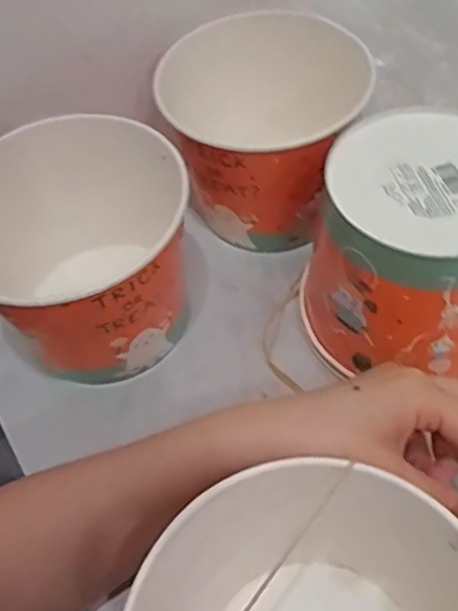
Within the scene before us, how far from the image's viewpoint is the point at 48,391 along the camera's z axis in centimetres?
50.1

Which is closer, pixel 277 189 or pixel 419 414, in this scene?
pixel 419 414

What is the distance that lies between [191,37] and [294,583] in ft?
1.33

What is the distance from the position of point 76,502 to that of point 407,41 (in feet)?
1.39

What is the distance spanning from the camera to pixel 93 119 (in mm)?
473

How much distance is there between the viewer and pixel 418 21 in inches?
20.05

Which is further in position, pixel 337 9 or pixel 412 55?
pixel 337 9

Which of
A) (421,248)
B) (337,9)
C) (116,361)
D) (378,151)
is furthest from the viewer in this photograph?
(337,9)

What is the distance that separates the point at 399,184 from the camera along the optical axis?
1.313ft

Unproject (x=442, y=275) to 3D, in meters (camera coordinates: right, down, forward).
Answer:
(0.123, -0.018, 0.363)

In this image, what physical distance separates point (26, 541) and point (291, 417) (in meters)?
0.17

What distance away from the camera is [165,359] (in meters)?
0.50

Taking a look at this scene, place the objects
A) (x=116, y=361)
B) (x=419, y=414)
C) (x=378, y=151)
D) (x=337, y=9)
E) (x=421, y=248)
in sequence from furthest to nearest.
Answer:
(x=337, y=9) → (x=116, y=361) → (x=378, y=151) → (x=421, y=248) → (x=419, y=414)

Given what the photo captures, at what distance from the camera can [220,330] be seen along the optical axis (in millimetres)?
507

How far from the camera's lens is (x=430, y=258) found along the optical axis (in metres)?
0.36

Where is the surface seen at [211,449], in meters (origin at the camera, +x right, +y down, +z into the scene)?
(-0.009, 0.077, 0.352)

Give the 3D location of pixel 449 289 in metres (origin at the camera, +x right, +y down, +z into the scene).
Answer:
(0.129, -0.010, 0.371)

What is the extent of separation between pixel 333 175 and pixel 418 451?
0.17m

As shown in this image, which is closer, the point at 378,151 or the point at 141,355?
the point at 378,151

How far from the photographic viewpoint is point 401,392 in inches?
12.72

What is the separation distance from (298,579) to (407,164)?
0.875 ft

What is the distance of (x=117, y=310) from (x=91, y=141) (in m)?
0.15

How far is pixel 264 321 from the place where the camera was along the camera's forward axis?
1.689 ft
